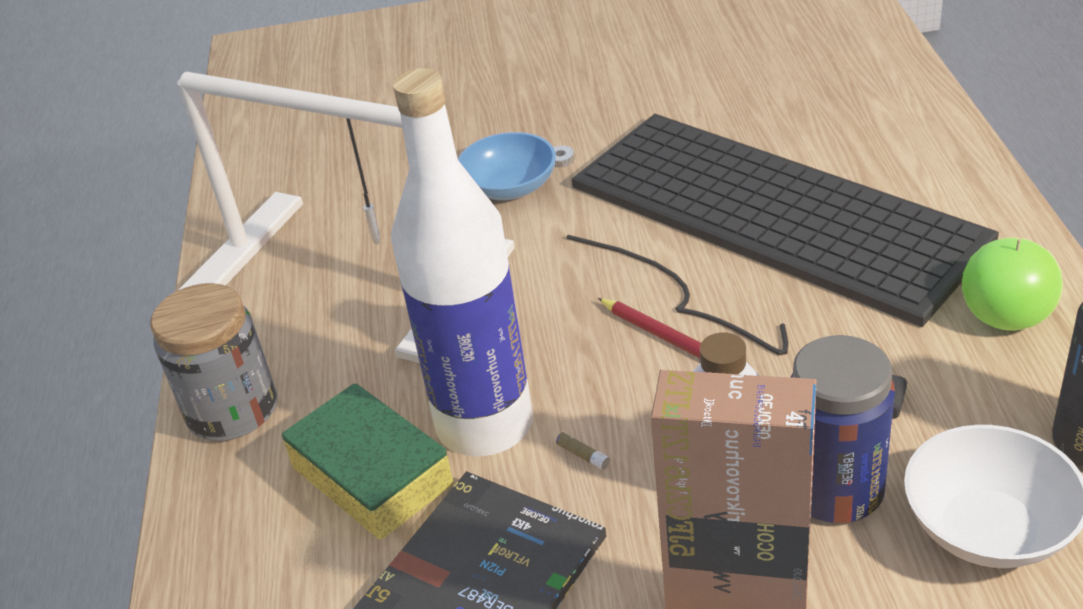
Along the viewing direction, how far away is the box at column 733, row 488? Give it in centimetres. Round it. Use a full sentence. In this image, the depth of the box at column 733, row 488 is roughly 72 cm.
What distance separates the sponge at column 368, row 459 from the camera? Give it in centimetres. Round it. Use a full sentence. The camera is separated from the sponge at column 368, row 459 by 92 cm.
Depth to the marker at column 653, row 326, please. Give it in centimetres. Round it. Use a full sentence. From the lens, the marker at column 653, row 326 is about 103 cm away.
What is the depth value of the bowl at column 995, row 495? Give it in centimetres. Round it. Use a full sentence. The image puts the bowl at column 995, row 495 at a depth of 88 cm.
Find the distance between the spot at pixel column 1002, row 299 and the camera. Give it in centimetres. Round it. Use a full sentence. The spot at pixel column 1002, row 299 sits 96 cm from the camera.
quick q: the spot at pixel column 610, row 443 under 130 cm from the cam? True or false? true
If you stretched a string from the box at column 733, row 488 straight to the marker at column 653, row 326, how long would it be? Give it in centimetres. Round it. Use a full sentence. The distance of the box at column 733, row 488 from the marker at column 653, row 326 is about 33 cm.
